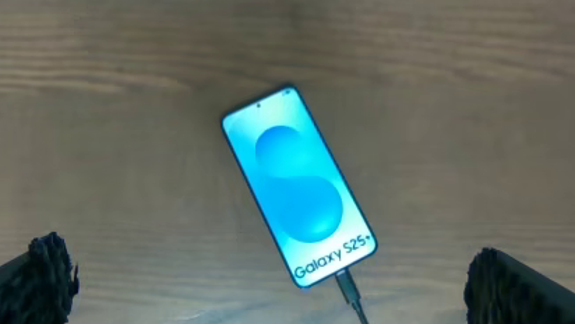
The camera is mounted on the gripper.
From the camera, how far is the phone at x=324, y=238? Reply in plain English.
The z-distance from the camera to the phone is 36.7 centimeters.
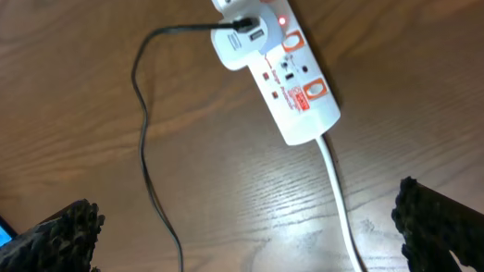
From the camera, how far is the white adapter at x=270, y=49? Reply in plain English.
The z-distance from the camera to the white adapter at x=270, y=49 is 28.7 centimeters.
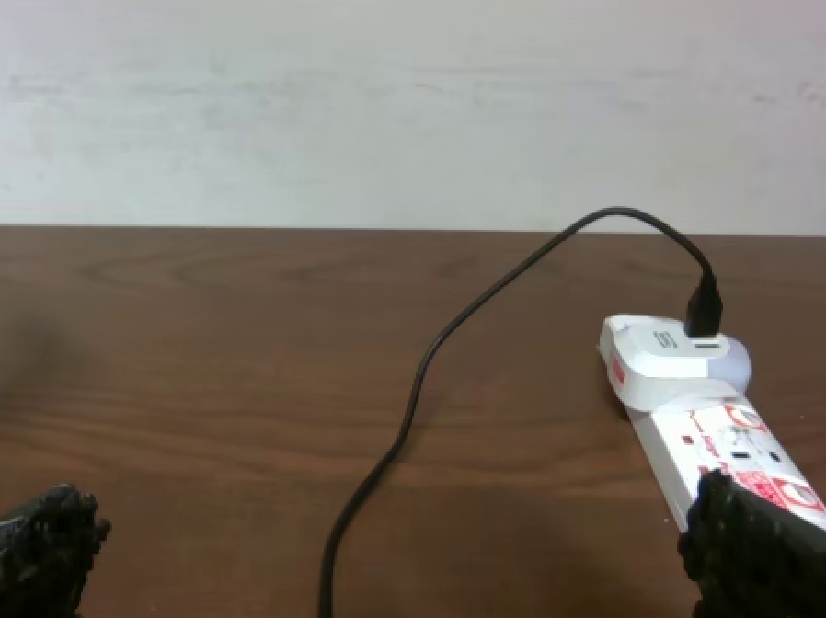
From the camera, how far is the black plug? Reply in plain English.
The z-distance from the camera to the black plug is 32.6 centimeters.
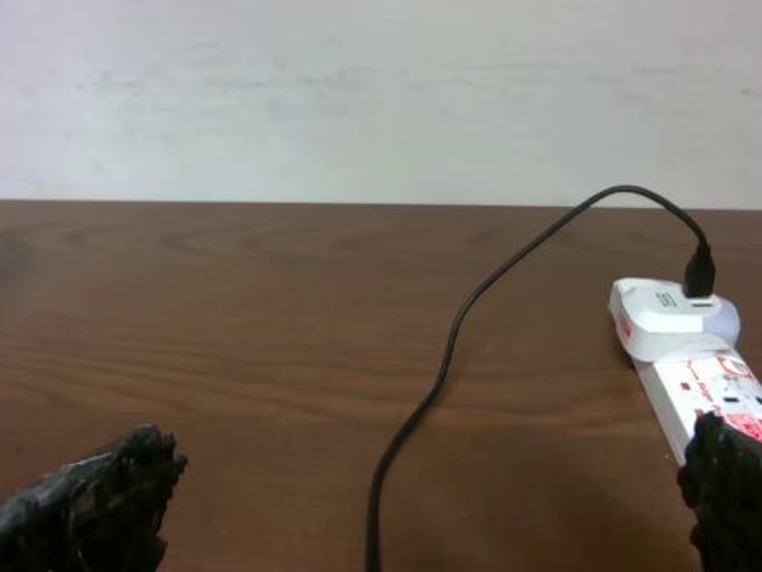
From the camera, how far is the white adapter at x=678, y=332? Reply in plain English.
The z-distance from the camera to the white adapter at x=678, y=332 is 31.9 centimeters.
